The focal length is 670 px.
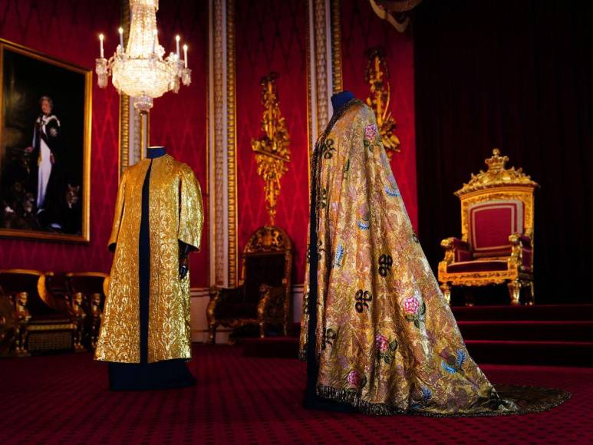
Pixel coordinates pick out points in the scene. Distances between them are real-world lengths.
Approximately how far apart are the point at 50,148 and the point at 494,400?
223 inches

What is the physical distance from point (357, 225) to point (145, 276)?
150cm

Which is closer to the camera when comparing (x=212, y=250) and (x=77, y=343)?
(x=77, y=343)

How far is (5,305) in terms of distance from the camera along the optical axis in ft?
19.2

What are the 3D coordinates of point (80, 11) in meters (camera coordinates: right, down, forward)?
(-2.35, -2.30, 7.30)

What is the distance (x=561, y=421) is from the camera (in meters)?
2.34

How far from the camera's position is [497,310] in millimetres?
5238

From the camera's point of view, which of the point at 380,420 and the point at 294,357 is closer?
the point at 380,420

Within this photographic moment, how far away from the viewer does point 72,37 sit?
722 cm

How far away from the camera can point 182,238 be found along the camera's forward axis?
3771 mm

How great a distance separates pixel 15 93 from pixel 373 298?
5.32 meters

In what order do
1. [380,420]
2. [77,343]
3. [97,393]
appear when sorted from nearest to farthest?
[380,420]
[97,393]
[77,343]

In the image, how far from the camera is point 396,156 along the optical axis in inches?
282

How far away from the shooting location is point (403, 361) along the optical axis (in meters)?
2.55

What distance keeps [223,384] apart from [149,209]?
1.07 m

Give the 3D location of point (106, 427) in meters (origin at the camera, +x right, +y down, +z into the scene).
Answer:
(-0.69, 0.75, 2.44)

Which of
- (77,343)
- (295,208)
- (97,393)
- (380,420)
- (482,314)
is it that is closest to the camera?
(380,420)

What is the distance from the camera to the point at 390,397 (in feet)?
8.31

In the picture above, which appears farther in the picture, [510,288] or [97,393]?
[510,288]

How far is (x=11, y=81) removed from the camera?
666cm

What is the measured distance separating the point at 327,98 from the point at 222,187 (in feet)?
5.40

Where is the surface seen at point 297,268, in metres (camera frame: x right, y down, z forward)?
(0.01, 0.52, 7.44)

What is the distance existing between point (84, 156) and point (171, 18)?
83.4 inches
